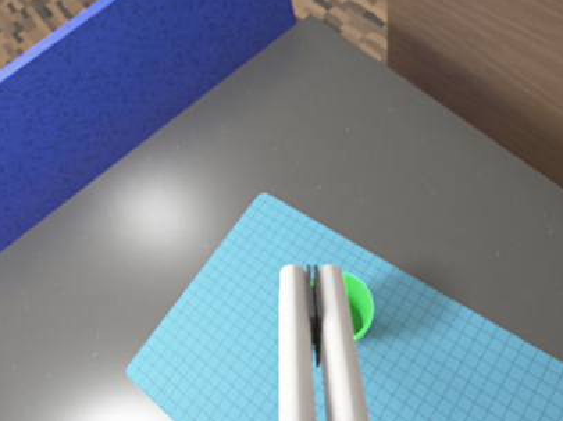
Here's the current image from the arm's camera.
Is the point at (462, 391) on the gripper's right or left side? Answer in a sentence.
Compared with the jaws, the point at (462, 391) is off to the right.

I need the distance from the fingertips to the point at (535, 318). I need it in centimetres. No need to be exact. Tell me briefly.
The point at (535, 318) sits 44cm from the gripper's fingertips.

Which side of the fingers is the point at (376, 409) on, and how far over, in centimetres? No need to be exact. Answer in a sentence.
The lateral move that lines the hand up with the point at (376, 409) is 9cm right.

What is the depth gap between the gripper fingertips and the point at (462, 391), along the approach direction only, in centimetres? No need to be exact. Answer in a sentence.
Along the gripper's pointing direction, the point at (462, 391) lies ahead of the fingertips by 17cm.

